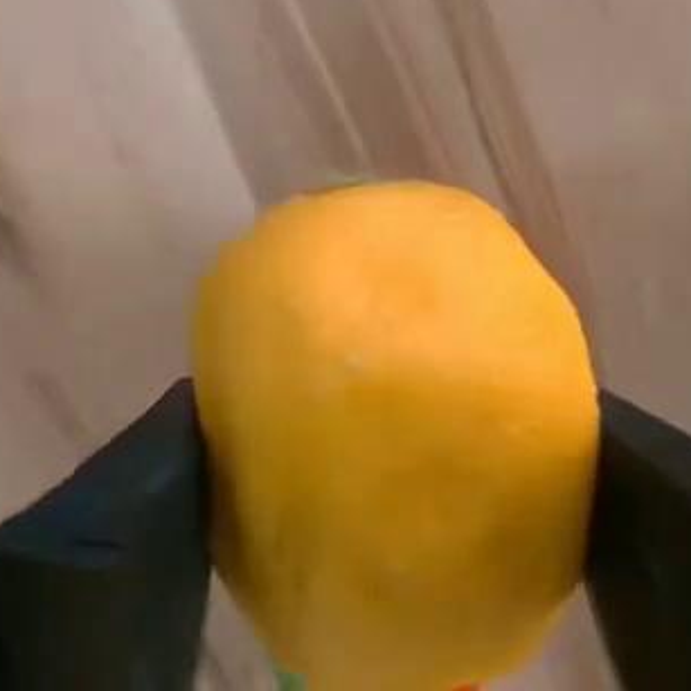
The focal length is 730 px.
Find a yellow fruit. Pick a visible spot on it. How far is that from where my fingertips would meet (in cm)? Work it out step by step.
Where the fingertips would meet: pixel (410, 413), depth ≈ 10.9 cm
Yellow fruit: pixel (395, 368), depth ≈ 8.2 cm
Forward = object depth - fingertip depth = 8.2 - 10.9 = -2.7 cm
Right of the fingertips ≈ -0.4 cm
Down from the fingertips ≈ -1.0 cm
Straight-line distance = sqrt(forward^2 + right^2 + down^2) = sqrt((-2.7)^2 + (-0.4)^2 + (-1.0)^2) = 2.9 cm
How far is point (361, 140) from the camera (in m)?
0.142
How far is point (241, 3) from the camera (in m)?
0.138
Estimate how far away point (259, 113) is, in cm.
14.3
